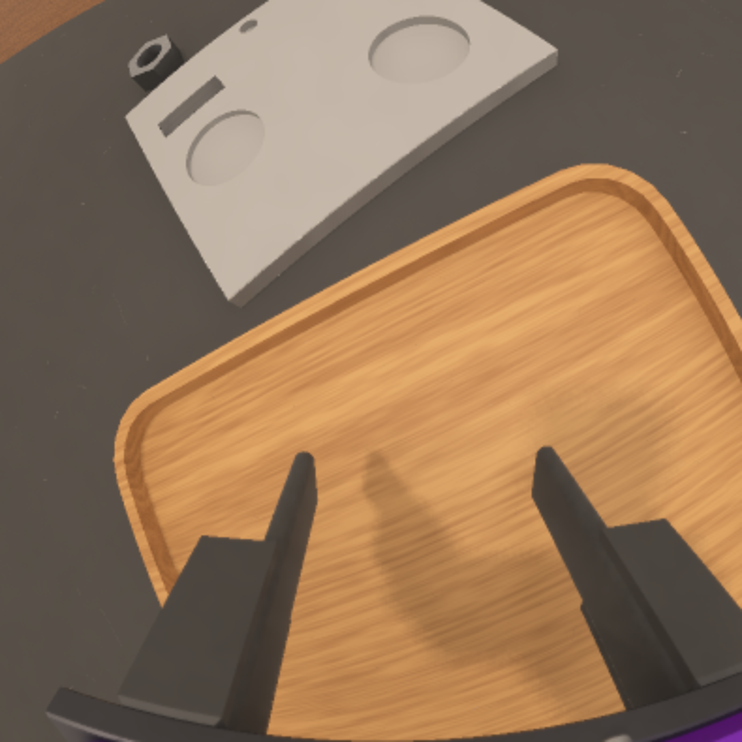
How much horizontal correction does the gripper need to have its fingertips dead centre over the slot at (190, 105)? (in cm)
22 cm
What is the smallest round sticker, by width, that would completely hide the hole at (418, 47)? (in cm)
5 cm
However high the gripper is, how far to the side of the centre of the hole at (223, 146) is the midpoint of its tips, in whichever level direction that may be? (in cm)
18 cm
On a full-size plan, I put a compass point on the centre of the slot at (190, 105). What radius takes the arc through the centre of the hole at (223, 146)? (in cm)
5 cm
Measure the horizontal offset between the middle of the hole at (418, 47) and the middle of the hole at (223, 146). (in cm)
11 cm
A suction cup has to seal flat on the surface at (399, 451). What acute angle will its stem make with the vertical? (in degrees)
0°
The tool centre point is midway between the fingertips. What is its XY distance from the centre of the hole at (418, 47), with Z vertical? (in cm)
19 cm
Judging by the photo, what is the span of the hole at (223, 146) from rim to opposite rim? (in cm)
5 cm
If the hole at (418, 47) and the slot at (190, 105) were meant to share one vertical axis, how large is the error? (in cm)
13 cm
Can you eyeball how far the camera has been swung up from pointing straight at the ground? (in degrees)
17°
